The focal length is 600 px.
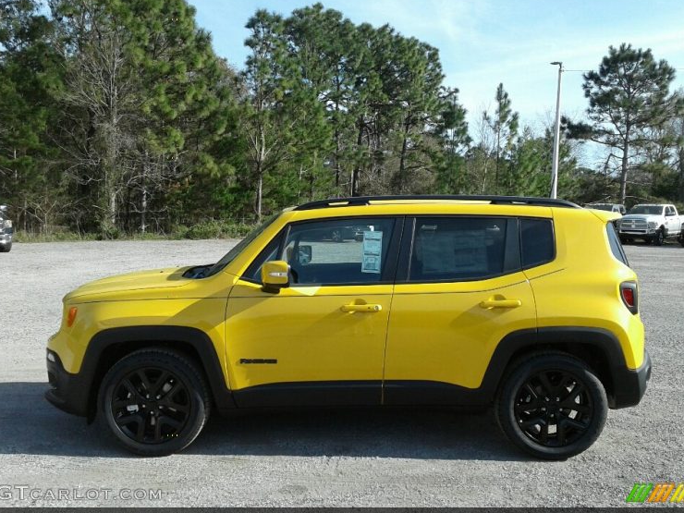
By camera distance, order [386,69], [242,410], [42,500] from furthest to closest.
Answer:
[386,69] → [242,410] → [42,500]

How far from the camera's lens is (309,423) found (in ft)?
15.7

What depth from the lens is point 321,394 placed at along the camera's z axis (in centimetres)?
409

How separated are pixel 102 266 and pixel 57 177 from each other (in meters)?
17.4

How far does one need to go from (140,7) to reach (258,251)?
29.6 m

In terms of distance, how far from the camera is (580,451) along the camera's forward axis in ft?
13.4

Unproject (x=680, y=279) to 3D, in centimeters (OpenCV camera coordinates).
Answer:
(832, 57, 1466)

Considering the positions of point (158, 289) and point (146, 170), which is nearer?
point (158, 289)

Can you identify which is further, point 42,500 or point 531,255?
point 531,255

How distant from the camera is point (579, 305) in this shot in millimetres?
4024

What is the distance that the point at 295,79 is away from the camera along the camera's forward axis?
3431 cm

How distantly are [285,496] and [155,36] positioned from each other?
103 ft

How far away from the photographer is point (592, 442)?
408 centimetres

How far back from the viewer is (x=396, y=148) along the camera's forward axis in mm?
45126

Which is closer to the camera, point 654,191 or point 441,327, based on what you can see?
point 441,327

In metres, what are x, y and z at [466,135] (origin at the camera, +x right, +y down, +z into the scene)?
(8.82, -8.59, 42.48)

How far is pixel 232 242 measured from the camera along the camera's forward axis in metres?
28.0

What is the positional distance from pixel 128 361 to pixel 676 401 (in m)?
4.60

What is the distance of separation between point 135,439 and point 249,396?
33.2 inches

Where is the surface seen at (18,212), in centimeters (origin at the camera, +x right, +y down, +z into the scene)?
(-1649, -227, 3101)

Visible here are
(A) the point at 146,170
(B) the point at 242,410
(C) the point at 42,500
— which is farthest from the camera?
(A) the point at 146,170

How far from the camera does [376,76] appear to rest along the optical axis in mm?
41728

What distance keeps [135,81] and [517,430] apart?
30196mm
